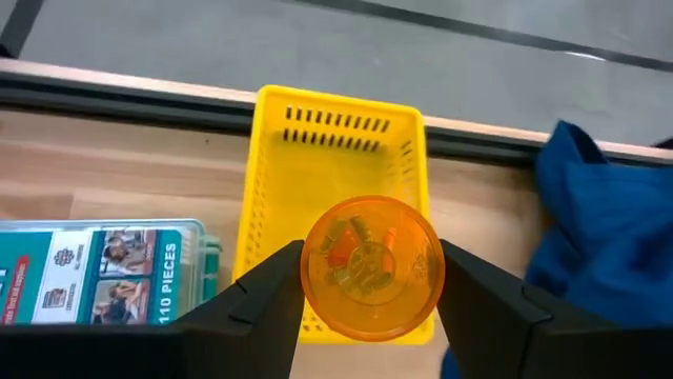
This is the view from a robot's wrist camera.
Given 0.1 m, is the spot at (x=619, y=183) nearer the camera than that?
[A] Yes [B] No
B

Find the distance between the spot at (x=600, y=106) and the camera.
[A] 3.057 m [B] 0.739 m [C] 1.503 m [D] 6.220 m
C

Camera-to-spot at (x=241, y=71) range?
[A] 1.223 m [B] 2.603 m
A

